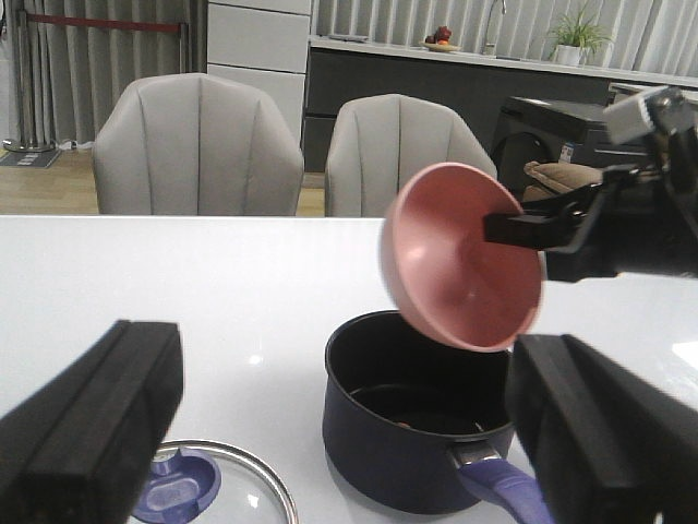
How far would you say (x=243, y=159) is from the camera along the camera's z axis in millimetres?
1333

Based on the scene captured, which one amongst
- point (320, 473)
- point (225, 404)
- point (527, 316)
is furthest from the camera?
point (225, 404)

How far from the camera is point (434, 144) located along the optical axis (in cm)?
143.9

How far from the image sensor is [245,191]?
1.352 metres

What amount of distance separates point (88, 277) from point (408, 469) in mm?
486

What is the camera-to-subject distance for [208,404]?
0.499 meters

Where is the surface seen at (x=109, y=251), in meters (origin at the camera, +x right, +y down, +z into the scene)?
(-0.337, 0.019, 0.754)

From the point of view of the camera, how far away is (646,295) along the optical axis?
0.833 m

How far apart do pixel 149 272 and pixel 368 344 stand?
351mm

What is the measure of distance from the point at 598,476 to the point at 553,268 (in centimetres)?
27.2

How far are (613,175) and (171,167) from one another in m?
1.133

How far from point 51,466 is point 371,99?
56.68 inches

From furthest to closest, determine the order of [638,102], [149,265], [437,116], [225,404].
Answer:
[437,116] > [149,265] > [225,404] > [638,102]

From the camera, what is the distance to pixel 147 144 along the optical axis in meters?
1.263

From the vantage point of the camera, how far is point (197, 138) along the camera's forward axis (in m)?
1.330

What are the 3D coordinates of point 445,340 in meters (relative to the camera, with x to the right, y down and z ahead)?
(0.062, 0.066, 0.347)

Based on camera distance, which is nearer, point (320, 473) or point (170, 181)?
point (320, 473)

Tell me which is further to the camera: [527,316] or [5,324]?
[5,324]

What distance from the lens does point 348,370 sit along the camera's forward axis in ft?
1.672

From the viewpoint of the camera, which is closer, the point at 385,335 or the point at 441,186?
the point at 441,186

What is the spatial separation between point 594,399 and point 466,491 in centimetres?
37.3

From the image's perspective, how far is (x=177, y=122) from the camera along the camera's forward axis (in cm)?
130.0

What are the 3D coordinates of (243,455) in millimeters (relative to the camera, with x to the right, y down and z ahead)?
(-87, 179, 441)
